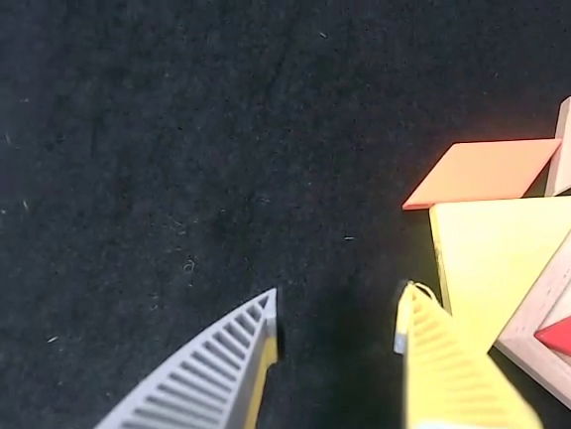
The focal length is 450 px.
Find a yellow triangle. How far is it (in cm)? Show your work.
Pixel: (494, 245)
Endpoints: (435, 205), (537, 275)
Apparent size = √((537 - 435)² + (275 - 205)²) = 124 px
Actual size ≈ 4.8 cm
Distance = focal length · actual size / apparent size = 450 · 4.8 / 124 = 17.4 cm
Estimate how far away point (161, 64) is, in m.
0.19
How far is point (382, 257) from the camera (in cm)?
18.0
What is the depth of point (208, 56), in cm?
19.5
